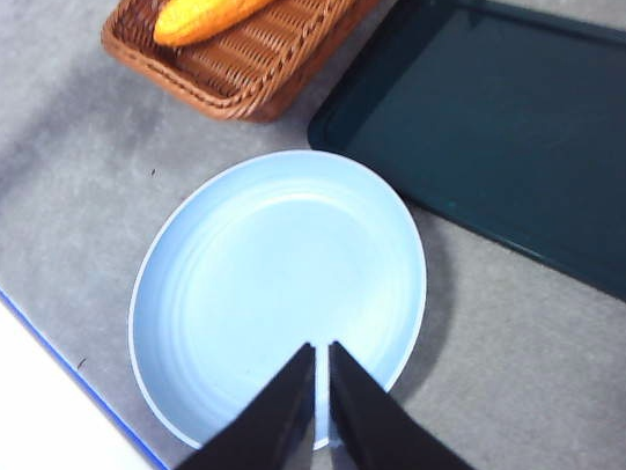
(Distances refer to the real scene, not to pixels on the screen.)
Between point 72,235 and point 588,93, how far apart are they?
0.395 metres

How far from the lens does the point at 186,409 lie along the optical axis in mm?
316

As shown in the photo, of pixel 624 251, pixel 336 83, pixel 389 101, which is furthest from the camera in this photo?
pixel 336 83

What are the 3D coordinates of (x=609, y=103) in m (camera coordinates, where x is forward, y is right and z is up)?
(0.313, 0.178, 0.079)

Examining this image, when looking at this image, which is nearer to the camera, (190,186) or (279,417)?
(279,417)

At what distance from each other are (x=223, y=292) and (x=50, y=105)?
30.2 centimetres

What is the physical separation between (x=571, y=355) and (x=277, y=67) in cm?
24.7

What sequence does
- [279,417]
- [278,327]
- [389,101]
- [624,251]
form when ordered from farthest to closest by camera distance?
1. [389,101]
2. [278,327]
3. [624,251]
4. [279,417]

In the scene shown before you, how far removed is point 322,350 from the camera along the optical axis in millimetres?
113

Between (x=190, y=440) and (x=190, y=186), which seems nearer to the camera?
(x=190, y=440)

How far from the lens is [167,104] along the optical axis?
0.463 metres

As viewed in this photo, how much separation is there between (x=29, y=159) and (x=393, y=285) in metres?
0.375

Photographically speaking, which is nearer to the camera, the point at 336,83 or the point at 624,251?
the point at 624,251

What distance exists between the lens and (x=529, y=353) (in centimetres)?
27.9

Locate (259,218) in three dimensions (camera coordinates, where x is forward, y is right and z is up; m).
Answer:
(0.376, -0.038, 0.012)

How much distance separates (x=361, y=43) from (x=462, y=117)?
116 mm

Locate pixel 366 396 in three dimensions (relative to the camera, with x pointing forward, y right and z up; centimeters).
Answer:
(9.1, 0.9, -2.8)

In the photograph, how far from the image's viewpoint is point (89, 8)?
0.568m

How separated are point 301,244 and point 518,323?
0.477ft

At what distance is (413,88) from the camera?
37.1 cm

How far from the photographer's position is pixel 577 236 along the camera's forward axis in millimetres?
290

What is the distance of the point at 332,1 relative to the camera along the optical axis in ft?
1.166

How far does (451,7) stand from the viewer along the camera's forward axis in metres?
0.388
